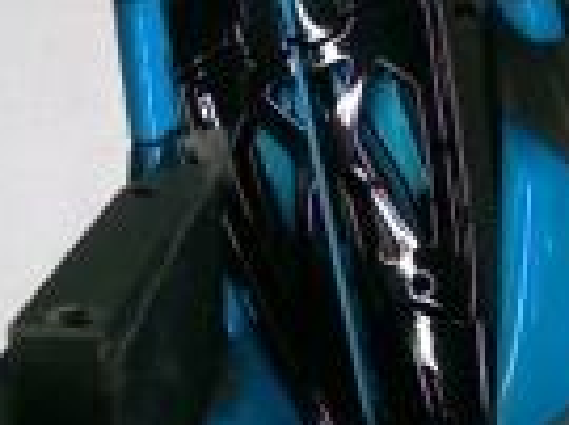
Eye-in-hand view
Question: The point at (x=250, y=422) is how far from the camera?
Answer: 3.5 in or so.

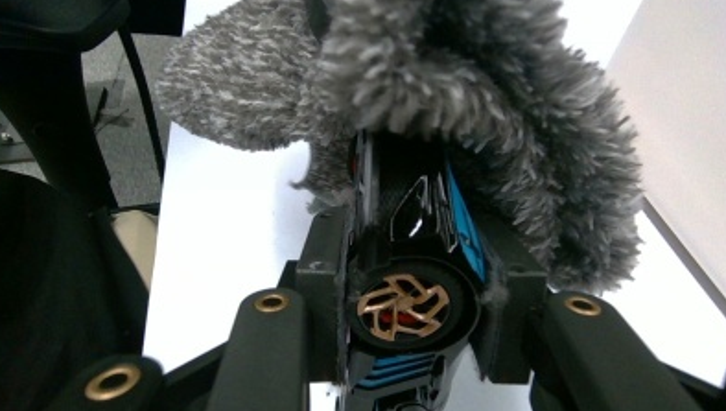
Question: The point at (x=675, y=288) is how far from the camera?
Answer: 8.6 in or so.

